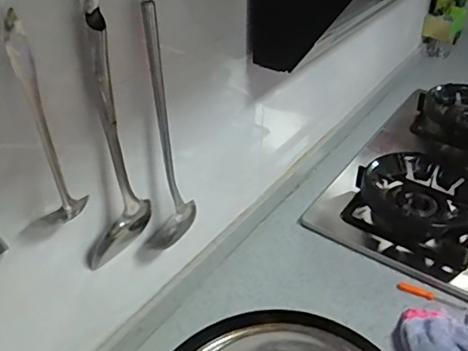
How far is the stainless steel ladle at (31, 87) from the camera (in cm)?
48.7
